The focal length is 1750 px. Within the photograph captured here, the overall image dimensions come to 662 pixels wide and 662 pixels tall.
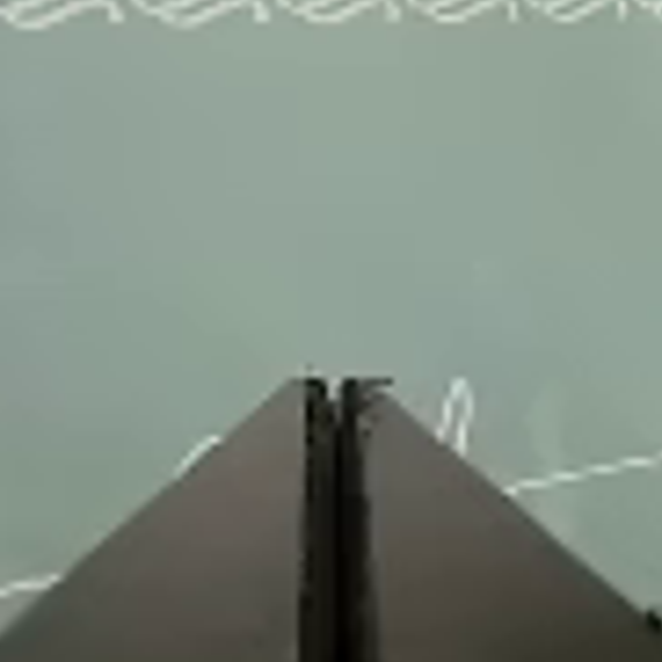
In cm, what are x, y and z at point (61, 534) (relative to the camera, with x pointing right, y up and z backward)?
(-5.3, -4.0, -35.2)

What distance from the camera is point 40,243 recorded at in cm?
35.0

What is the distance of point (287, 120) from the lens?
381 mm

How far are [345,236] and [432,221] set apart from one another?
24 mm

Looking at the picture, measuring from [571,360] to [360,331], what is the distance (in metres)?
0.061

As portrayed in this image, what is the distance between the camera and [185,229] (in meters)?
0.367

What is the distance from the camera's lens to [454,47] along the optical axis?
40.5cm

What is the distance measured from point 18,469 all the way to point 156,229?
57 millimetres

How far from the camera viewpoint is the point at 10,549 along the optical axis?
34.6 cm

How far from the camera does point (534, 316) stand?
41.7 centimetres

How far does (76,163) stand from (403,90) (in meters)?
0.084

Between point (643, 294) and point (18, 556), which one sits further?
point (643, 294)

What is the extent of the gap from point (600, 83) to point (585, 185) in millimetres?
26

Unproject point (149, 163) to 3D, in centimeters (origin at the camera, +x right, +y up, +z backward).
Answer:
(-3.8, 3.5, -36.3)

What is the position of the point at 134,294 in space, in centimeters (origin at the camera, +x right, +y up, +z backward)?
(-4.0, 0.8, -36.1)

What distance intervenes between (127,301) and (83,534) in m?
0.047

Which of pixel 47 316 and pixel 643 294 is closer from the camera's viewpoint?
pixel 47 316

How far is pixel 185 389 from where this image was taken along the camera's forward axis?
36.7cm

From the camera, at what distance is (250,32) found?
1.235ft

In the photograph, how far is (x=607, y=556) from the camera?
0.428 m
